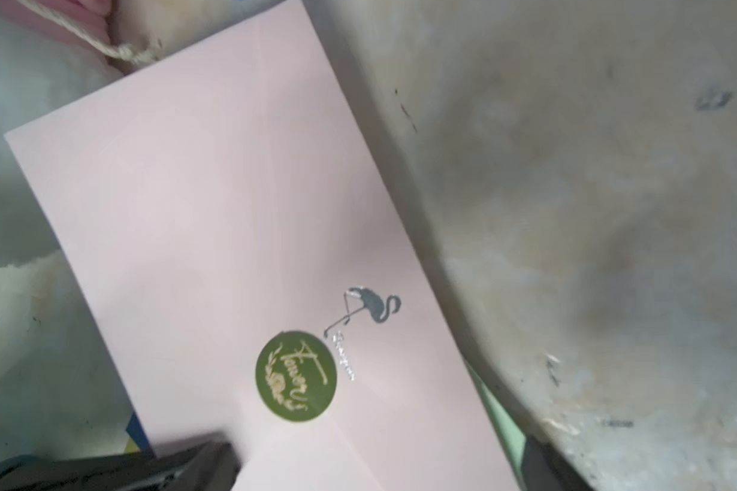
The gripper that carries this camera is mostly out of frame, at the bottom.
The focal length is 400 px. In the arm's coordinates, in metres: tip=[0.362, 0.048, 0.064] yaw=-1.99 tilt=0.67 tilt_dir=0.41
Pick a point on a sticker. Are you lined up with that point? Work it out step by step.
Sticker: at (293, 363)
Spot straight below the gripper: (435, 395)
Offset right in the image ≈ -0.043 m
Offset up in the image ≈ 0.010 m
Image right, in the arm's axes = (cos(yaw), sin(yaw)) = (cos(-1.99), sin(-1.99)) = (-0.407, -0.913)
Image up, in the arm's axes = (-sin(yaw), cos(yaw)) = (0.913, -0.407)
Move = offset right × image right + offset up × image up = -0.043 × (-0.407, -0.913) + 0.010 × (0.913, -0.407) = (0.027, 0.035) m
Target = tip + move = (0.362, 0.048) + (0.027, 0.035) = (0.389, 0.083) m
Length of the move = √(0.027² + 0.035²) = 0.044 m
Lined up (within 0.02 m)? 0.044 ≥ 0.02, so no
